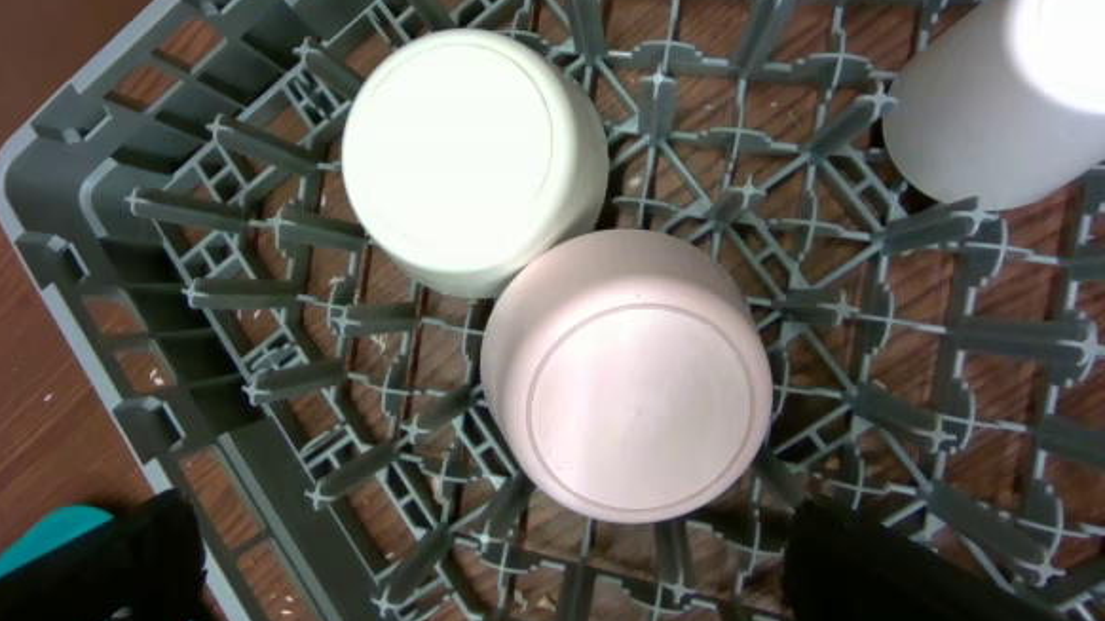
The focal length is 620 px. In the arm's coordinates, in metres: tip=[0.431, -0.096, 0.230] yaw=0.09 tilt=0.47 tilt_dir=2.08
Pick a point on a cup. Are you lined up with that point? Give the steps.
Cup: at (625, 376)
Going straight down, the gripper lands at: (565, 397)
Gap right in the image ≈ 0.021 m
Gap up in the image ≈ 0.008 m
Image right, in the arm's axes = (cos(yaw), sin(yaw)) = (cos(0.09), sin(0.09)) = (0.996, 0.090)
Image up, in the arm's axes = (-sin(yaw), cos(yaw)) = (-0.090, 0.996)
Move = gap right × image right + gap up × image up = 0.021 × (0.996, 0.090) + 0.008 × (-0.090, 0.996) = (0.020, 0.010) m
New position = tip + move = (0.431, -0.096) + (0.020, 0.010) = (0.451, -0.086) m
Distance to move = √(0.020² + 0.010²) = 0.022 m
Lined up (within 0.02 m)? 0.022 ≥ 0.02, so no
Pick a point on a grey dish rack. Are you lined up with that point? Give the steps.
Grey dish rack: at (169, 200)
Going straight down, the gripper lands at: (565, 397)
Gap right in the image ≈ -0.193 m
Gap up in the image ≈ 0.081 m
Image right, in the arm's axes = (cos(yaw), sin(yaw)) = (cos(0.09), sin(0.09)) = (0.996, 0.090)
Image up, in the arm's axes = (-sin(yaw), cos(yaw)) = (-0.090, 0.996)
Move = gap right × image right + gap up × image up = -0.193 × (0.996, 0.090) + 0.081 × (-0.090, 0.996) = (-0.200, 0.063) m
New position = tip + move = (0.431, -0.096) + (-0.200, 0.063) = (0.231, -0.033) m
Distance to move = √((-0.200)² + 0.063²) = 0.210 m
Lined up (within 0.02 m)? 0.210 ≥ 0.02, so no
